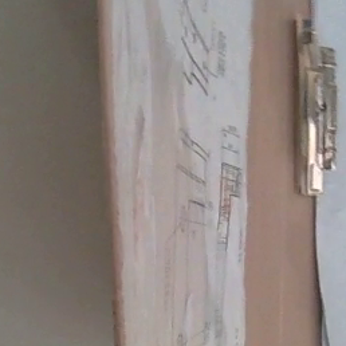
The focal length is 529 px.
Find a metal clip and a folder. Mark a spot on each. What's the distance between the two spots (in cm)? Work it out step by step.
Metal clip: at (314, 112), depth: about 28.9 cm
Folder: at (284, 256), depth: about 28.5 cm
Offset in the image plane: about 8.2 cm
Depth offset = 28.9 - 28.5 = 0.4 cm
Straight-line distance = sqrt(offset in the image plane^2 + depth offset^2) = sqrt(8.2^2 + 0.4^2) = 8.2 cm
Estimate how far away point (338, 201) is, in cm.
29.9
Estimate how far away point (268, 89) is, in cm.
28.0
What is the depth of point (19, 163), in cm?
23.7
